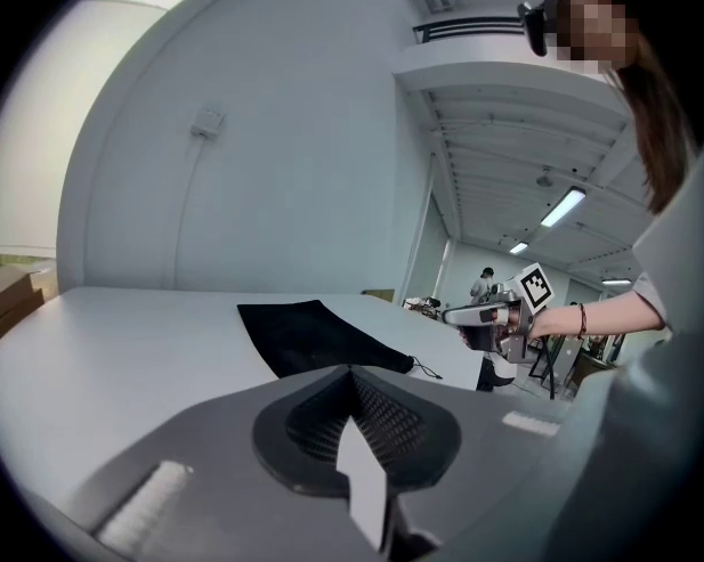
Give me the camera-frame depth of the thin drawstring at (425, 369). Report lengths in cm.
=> It's roughly 32.1 cm from the lens.
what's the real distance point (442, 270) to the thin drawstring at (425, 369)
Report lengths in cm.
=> They're about 538.8 cm apart.
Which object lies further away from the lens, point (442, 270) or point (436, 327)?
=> Point (442, 270) is further away.
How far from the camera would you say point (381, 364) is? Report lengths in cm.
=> Looks like 30.1 cm.
